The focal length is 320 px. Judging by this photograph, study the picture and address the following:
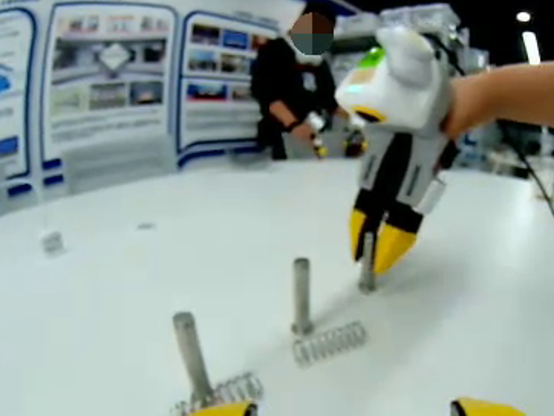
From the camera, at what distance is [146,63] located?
194.2 centimetres

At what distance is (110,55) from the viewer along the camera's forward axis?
1.76 metres

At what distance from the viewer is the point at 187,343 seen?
15.2 centimetres

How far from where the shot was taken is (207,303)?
278 millimetres

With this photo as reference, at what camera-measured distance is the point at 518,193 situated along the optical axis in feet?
2.90

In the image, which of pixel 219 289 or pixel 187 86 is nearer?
pixel 219 289

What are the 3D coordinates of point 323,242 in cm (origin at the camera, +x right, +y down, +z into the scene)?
(6.1, 4.5, 42.3)

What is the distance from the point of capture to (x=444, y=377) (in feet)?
0.55

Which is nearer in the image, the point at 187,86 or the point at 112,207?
the point at 112,207

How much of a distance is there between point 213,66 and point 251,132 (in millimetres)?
645

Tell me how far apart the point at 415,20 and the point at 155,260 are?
8.306 ft

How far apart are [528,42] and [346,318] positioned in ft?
15.64

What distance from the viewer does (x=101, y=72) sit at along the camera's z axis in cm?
174.8

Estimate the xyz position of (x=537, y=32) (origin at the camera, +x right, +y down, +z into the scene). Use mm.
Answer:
(3190, -2548, 2800)

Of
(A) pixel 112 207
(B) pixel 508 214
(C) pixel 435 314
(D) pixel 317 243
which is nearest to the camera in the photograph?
(C) pixel 435 314

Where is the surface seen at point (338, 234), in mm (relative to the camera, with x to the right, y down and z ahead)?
(88, 38, 455)

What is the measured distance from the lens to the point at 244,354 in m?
0.21

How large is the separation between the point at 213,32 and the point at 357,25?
47.59 inches

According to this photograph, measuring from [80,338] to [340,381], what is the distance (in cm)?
21.1

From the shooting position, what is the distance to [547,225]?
0.51m

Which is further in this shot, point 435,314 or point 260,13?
point 260,13

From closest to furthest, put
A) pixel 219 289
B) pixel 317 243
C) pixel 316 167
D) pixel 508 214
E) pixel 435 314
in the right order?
pixel 435 314 < pixel 219 289 < pixel 317 243 < pixel 508 214 < pixel 316 167

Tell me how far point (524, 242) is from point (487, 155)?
3.57m
